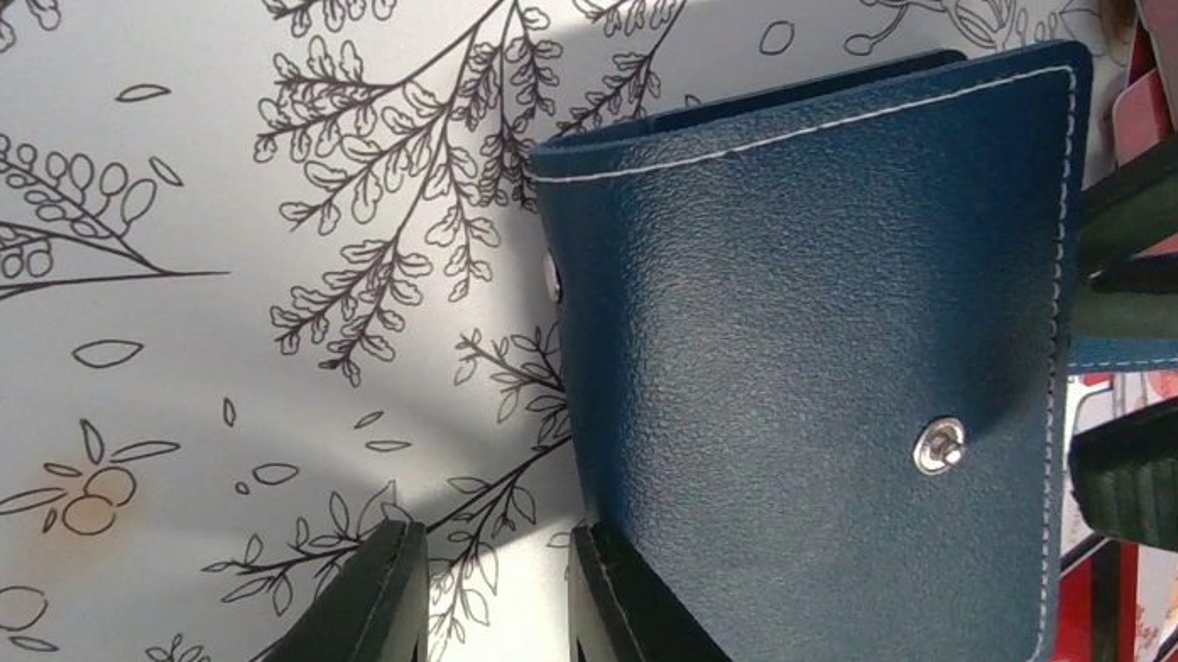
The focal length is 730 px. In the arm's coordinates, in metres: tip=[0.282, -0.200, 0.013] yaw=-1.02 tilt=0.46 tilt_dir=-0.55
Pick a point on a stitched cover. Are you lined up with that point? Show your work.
Stitched cover: at (810, 247)
Spot straight below the gripper: (481, 534)
Offset right in the picture ≈ 0.035 m
Offset up in the picture ≈ 0.040 m
Picture right, in the arm's axes = (cos(yaw), sin(yaw)) = (cos(-1.02), sin(-1.02)) = (0.523, -0.852)
Picture up, in the arm's axes = (-sin(yaw), cos(yaw)) = (0.852, 0.523)
Move = offset right × picture right + offset up × picture up = 0.035 × (0.523, -0.852) + 0.040 × (0.852, 0.523) = (0.052, -0.009) m
Goal = tip + move = (0.282, -0.200) + (0.052, -0.009) = (0.334, -0.209) m
Length of the move = √(0.052² + (-0.009)²) = 0.053 m
Lined up (within 0.02 m)? 0.053 ≥ 0.02, so no
